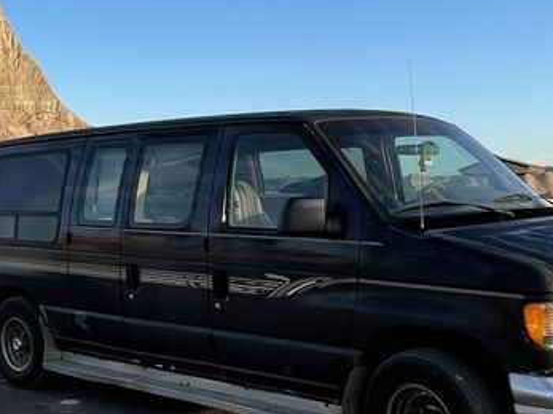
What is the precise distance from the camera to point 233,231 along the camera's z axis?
561 centimetres

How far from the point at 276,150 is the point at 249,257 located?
0.72m

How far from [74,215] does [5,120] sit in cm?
7693

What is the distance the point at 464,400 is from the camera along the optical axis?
4.40 metres

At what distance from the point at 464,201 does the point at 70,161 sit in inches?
134

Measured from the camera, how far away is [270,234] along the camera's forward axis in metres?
5.39

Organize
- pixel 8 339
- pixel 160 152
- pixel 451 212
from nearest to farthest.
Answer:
1. pixel 451 212
2. pixel 160 152
3. pixel 8 339

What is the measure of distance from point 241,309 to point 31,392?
2.82 meters

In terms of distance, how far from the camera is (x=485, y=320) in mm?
4381

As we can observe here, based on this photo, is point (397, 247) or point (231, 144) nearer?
point (397, 247)

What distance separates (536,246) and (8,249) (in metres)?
4.84

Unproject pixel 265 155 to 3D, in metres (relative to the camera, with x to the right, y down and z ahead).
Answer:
(-0.07, -0.34, 5.66)

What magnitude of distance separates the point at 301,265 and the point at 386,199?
64 centimetres

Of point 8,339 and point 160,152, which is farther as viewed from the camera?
point 8,339

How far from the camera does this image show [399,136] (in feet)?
18.6

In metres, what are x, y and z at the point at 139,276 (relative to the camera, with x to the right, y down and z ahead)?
(-0.99, 0.50, 6.29)

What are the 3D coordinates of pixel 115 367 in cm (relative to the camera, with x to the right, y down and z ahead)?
(-121, 121, 660)

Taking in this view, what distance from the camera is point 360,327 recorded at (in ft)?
16.1

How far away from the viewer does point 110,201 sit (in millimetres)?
6644

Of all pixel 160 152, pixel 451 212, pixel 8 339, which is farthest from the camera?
pixel 8 339

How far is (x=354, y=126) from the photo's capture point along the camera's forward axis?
18.3 ft

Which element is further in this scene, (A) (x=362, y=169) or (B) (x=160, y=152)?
(B) (x=160, y=152)

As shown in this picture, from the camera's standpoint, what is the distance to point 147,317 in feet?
20.4
